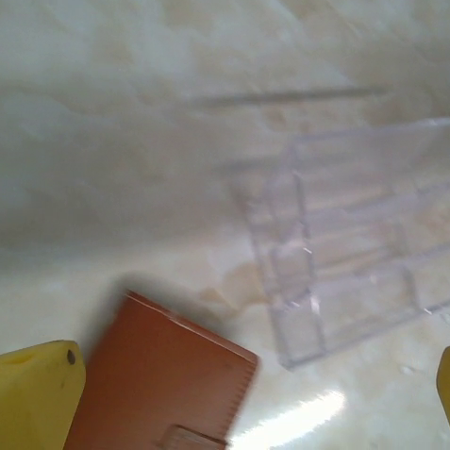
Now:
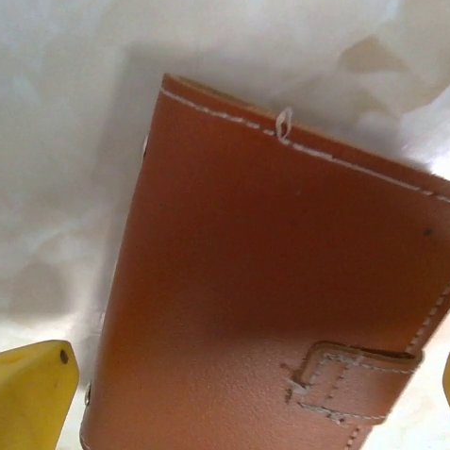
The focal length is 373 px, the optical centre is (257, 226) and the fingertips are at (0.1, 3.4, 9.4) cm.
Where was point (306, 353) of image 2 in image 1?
[165, 432]
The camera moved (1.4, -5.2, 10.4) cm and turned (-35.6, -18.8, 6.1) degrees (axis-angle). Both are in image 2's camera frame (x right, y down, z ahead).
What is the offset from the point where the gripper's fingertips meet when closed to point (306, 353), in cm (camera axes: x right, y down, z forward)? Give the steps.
Same point in image 1: (165, 432)
Lens distortion: small
Corrected for the turn = (165, 432) rotated by (35.6, 18.8, -6.1) degrees = (304, 181)
Disparity in y = 181 - 353 = -172 px
Pixels from centre = 181 - 226 = -45 px
Depth = (focal length * move down - pixels from centre * move ahead) / disparity = (373 * (-5.2) - (-45) * 10.4) / (-172) = (-1939.6 - (-468)) / (-172) = -1471.6 / (-172) = 8.6 cm
Right of the camera = (x - centre x) * depth / focal length = (306 - 257) * 8.6 / 373 = 1.1 cm
Down from the camera = (y - centre y) * depth / focal length = (353 - 226) * 8.6 / 373 = 2.9 cm
From the fingertips = (right, down, depth) - fingertips = (1.1, 2.9, 8.6) - (0.1, 3.4, 9.4) = (1.0, -0.5, -0.8) cm
Between the fingers? yes
